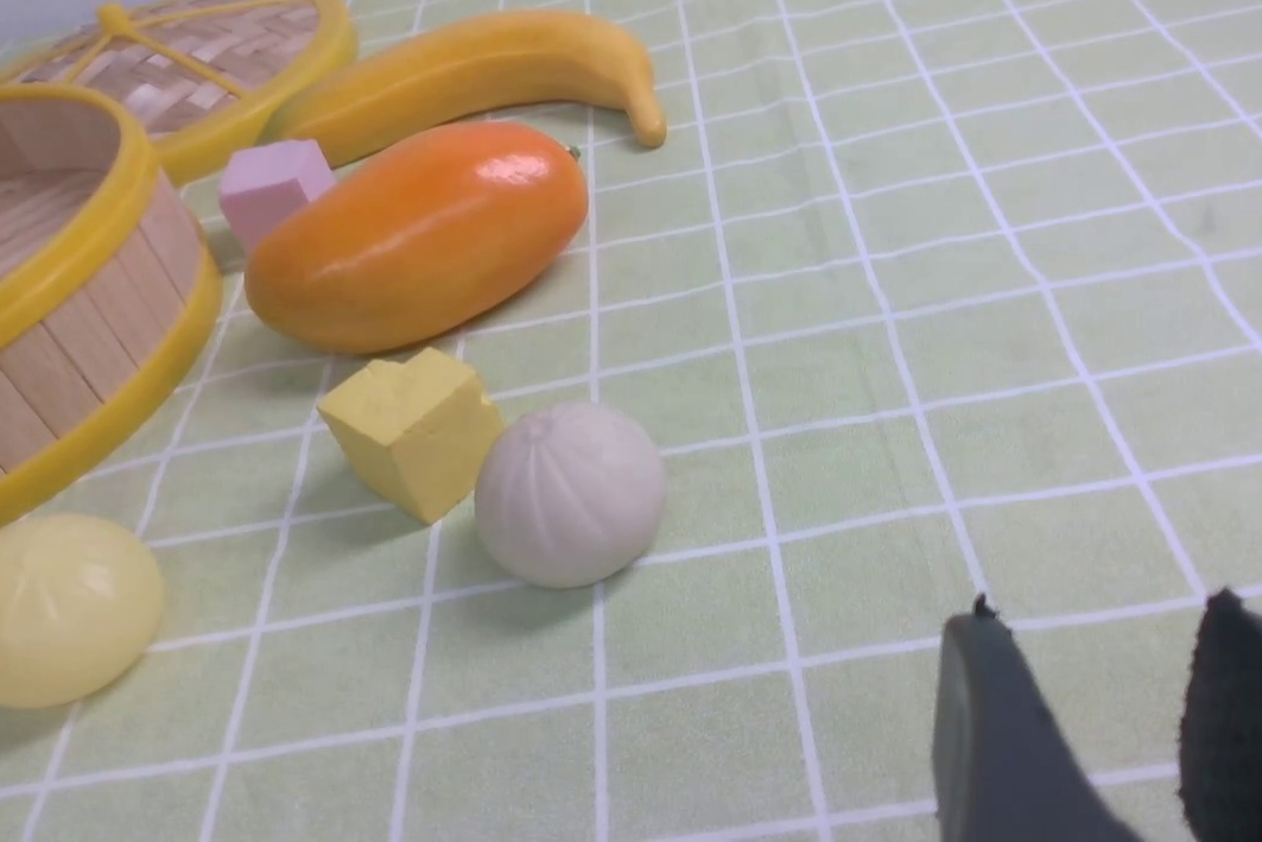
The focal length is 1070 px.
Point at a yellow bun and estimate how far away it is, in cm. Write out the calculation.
Pixel: (51, 606)
Edges: (38, 517), (61, 703)
Size in the image = √((61 - 38)² + (703 - 517)²) = 187 px
Physical size ≈ 5.0 cm
Distance from the camera = focal length × physical size / size in the image = 1070 × 5.0 / 187 = 28.6 cm
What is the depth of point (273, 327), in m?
0.38
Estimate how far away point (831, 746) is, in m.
0.24
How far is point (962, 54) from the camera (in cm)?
46.4
